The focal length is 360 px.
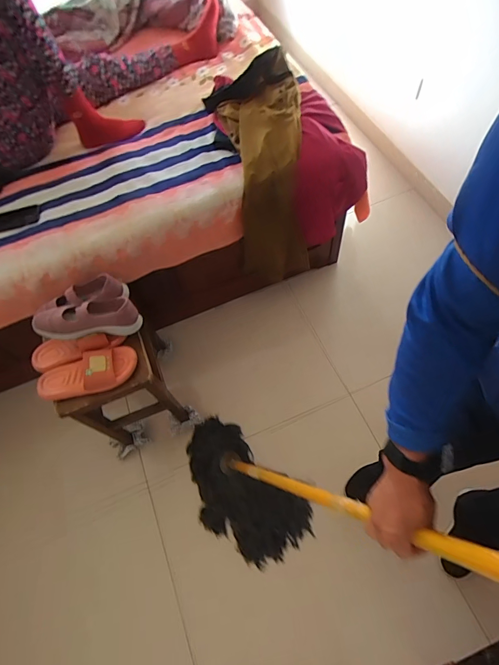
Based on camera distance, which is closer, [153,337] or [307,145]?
[307,145]

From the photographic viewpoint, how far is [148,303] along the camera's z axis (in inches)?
52.79

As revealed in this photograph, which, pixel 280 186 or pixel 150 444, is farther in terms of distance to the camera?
pixel 150 444

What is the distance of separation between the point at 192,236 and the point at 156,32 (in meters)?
1.096

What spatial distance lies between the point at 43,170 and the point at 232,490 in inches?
50.64

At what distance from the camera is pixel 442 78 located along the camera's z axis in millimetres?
1438

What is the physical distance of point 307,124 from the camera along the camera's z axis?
112.0 cm

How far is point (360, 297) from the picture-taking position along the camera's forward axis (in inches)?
79.76

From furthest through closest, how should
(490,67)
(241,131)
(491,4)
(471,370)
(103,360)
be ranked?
(490,67)
(491,4)
(241,131)
(103,360)
(471,370)

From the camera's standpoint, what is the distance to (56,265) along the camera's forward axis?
107.1 centimetres

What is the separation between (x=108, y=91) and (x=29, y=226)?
61.7 cm

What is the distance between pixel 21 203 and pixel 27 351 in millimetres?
496

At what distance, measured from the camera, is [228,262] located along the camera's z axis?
51.71 inches

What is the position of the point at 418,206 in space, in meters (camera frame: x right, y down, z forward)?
(0.850, -0.629, 1.801)

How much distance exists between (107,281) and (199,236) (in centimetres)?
31.2

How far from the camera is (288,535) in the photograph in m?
1.086

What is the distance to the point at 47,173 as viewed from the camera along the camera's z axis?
125.6 centimetres

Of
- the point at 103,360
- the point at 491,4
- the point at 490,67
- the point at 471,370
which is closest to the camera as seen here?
the point at 471,370

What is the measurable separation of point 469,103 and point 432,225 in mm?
538

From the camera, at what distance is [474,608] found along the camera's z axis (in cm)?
97.0

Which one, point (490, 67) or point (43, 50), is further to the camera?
point (490, 67)

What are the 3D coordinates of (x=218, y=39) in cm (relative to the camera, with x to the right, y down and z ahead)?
(-11.4, -108.5, 136.8)

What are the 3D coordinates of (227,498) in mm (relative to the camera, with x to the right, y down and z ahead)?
(-72, 551, 1158)
